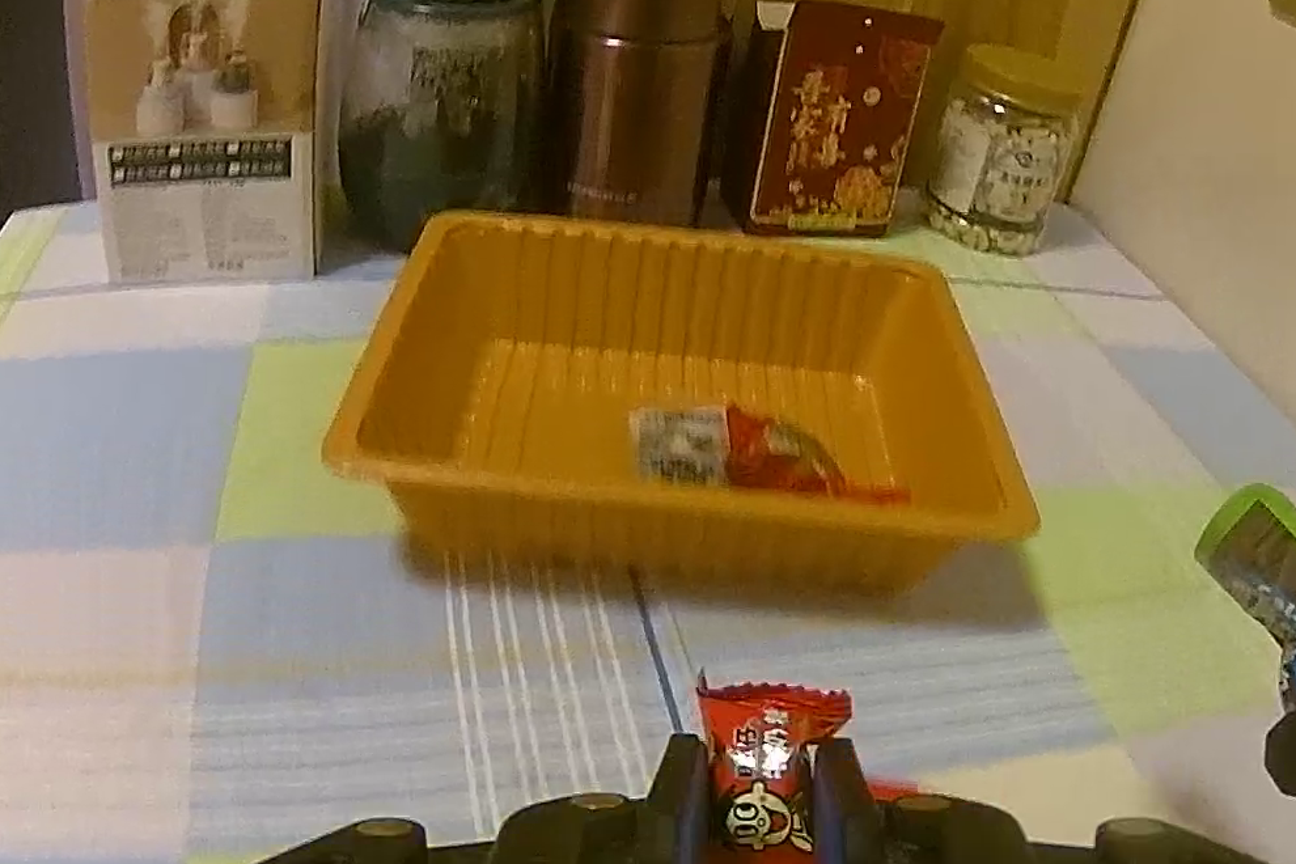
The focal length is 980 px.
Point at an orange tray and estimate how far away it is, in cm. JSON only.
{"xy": [519, 339], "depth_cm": 50.8}
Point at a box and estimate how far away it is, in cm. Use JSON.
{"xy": [214, 50], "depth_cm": 40.7}
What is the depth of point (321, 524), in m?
0.388
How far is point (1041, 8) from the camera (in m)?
0.681
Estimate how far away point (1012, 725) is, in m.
0.381
